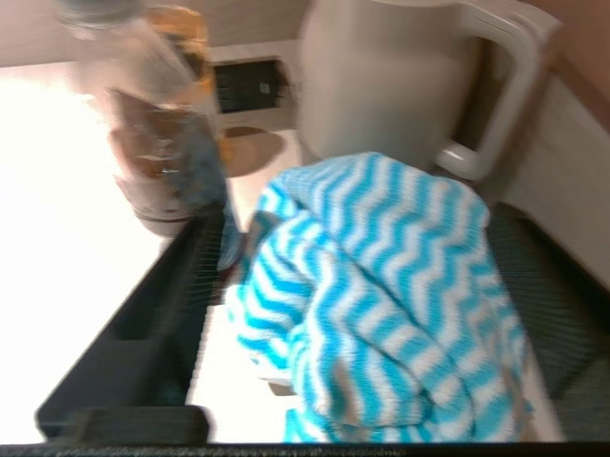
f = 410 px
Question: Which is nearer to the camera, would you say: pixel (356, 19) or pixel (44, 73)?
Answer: pixel (356, 19)

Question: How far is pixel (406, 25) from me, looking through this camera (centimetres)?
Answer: about 25.1 centimetres

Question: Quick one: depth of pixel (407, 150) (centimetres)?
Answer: about 32.4 centimetres

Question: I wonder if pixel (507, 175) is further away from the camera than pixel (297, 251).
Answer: yes

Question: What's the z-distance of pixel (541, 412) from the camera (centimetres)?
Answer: about 27.5 centimetres

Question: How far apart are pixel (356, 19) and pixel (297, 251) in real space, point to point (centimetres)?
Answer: about 15.3 centimetres

